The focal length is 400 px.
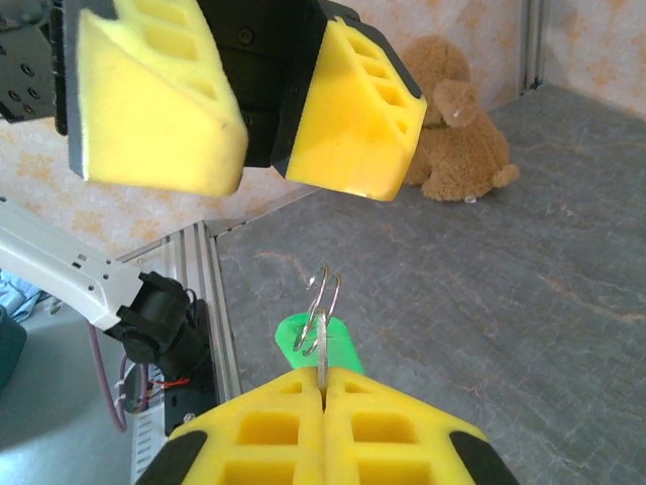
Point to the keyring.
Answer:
(323, 295)

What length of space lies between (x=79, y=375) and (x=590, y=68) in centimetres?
97.5

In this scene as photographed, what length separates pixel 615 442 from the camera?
34.1cm

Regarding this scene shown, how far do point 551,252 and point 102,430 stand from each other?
0.62 metres

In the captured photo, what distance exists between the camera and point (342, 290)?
55.2 cm

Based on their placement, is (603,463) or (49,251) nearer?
(603,463)

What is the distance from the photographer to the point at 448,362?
1.427 feet

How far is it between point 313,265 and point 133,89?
0.53 metres

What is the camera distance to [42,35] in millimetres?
191

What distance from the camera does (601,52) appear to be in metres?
0.65

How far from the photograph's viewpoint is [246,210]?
2.629 ft

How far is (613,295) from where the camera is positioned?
16.96 inches

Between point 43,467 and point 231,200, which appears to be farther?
point 231,200

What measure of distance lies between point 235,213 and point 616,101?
711 millimetres

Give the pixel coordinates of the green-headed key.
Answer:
(343, 349)

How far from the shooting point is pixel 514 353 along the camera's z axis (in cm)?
42.0

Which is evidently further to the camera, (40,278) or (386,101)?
(40,278)

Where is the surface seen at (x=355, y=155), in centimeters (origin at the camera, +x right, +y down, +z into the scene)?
(0.9, -2.5, 11.9)

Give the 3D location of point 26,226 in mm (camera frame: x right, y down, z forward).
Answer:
(-288, -12, 375)
